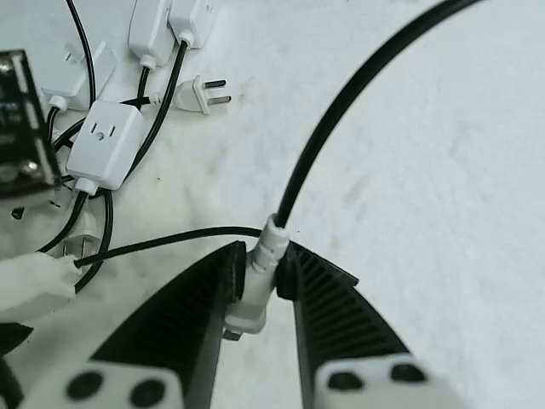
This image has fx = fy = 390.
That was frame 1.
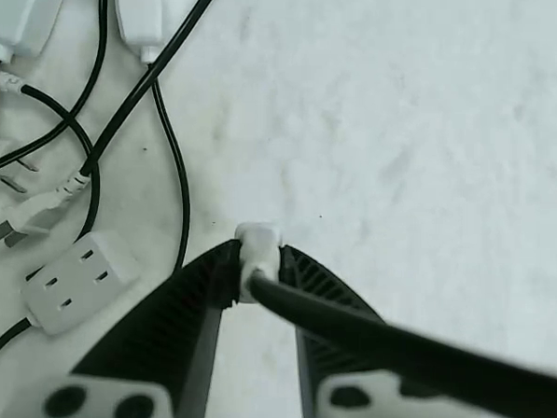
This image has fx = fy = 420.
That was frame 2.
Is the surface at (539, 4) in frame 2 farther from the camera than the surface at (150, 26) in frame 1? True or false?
False.
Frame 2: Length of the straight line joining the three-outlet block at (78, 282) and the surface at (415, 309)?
15.8cm.
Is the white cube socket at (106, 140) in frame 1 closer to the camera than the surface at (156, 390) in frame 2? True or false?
False.
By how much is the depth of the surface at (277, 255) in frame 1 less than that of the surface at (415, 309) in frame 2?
6.8cm.
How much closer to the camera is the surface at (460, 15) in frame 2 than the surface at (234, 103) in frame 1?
5.7cm.
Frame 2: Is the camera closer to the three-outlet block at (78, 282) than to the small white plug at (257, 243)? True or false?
False.
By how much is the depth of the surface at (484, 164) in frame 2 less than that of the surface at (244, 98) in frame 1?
6.1cm.
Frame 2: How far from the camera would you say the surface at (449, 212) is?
20.1cm.
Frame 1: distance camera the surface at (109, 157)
21.8cm.
